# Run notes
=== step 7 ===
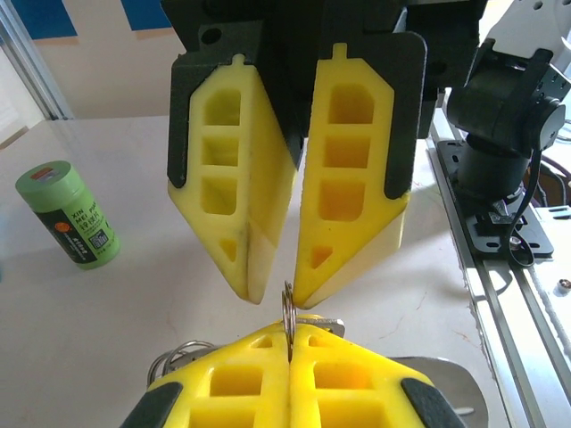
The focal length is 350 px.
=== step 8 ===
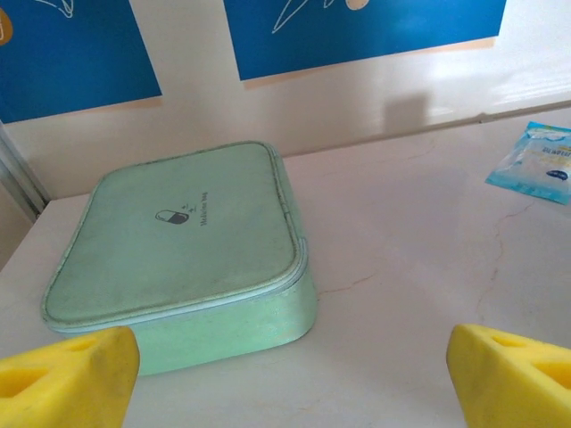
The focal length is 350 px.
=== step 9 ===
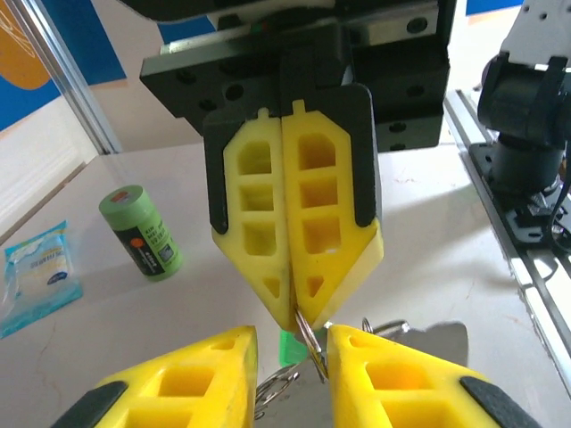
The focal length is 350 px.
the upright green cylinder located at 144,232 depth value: 15 inches
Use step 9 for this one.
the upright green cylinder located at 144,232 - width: 2 inches
